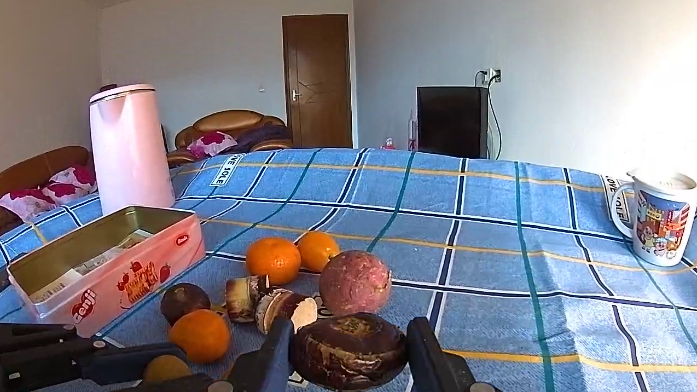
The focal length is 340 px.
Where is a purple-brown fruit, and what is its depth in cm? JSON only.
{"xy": [354, 280], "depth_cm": 21.7}
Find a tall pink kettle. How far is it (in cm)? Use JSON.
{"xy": [129, 156], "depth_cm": 43.1}
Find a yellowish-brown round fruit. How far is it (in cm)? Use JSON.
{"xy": [166, 367], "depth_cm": 13.8}
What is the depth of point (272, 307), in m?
0.204
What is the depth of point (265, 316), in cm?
20.4
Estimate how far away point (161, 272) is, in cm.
28.1
